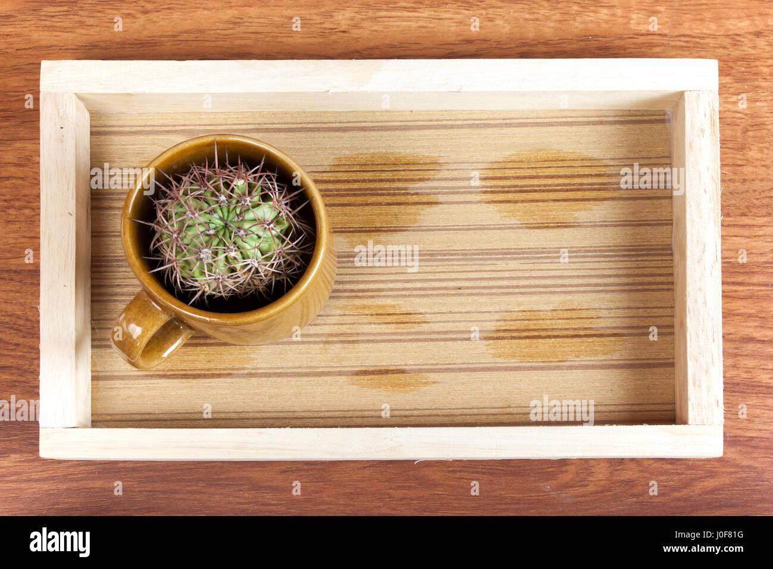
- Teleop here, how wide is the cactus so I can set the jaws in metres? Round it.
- about 0.07 meters
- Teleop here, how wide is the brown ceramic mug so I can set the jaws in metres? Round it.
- about 0.08 meters
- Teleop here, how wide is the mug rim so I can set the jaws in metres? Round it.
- about 0.08 meters
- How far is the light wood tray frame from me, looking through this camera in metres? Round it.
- about 0.38 meters
